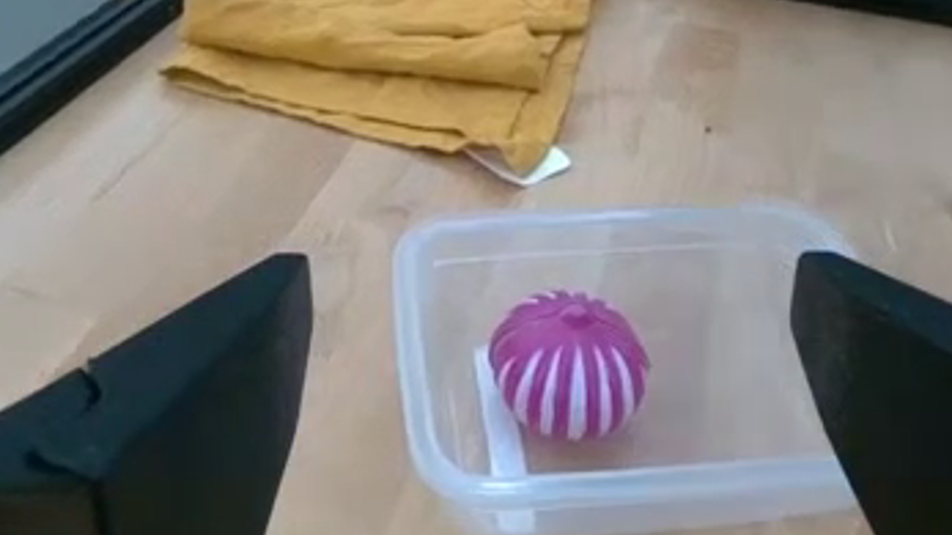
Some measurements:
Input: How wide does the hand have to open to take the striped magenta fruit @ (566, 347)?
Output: 2 in.
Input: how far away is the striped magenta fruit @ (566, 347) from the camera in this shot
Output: 12 in.
